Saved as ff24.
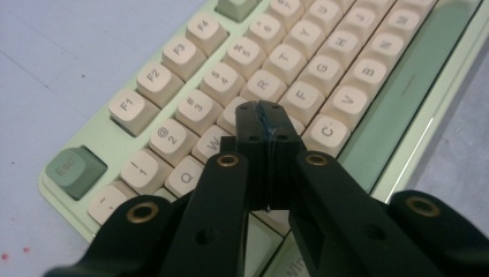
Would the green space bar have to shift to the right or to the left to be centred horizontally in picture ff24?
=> Left
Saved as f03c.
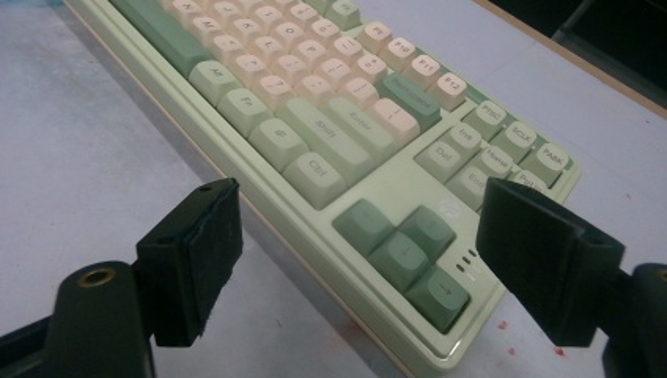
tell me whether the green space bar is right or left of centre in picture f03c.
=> Left
